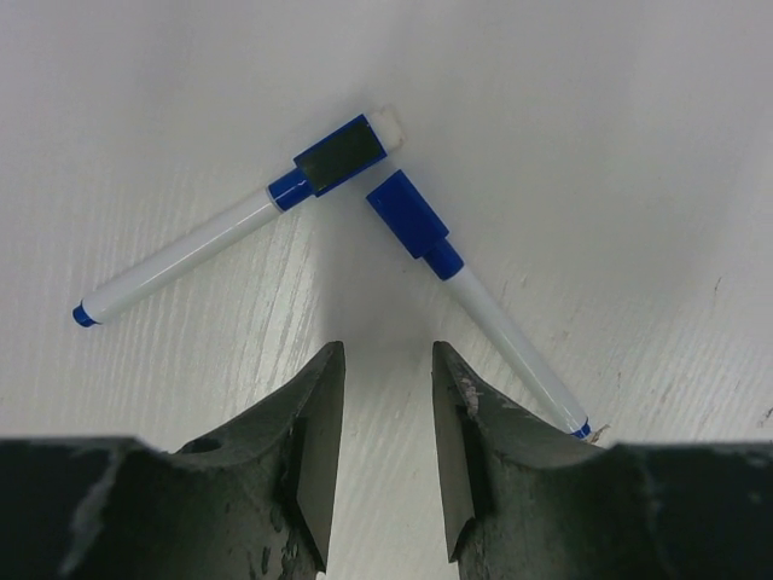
Determine the left-right offset of the pen @ (395,199) from the fingertips. In millimeters, please.
right by 3 mm
How far forward along the gripper's pointing direction does the pen @ (395,199) sit relative to the gripper's fingertips?
[a] 41 mm
[b] 7 mm
[c] 22 mm
[d] 12 mm
c
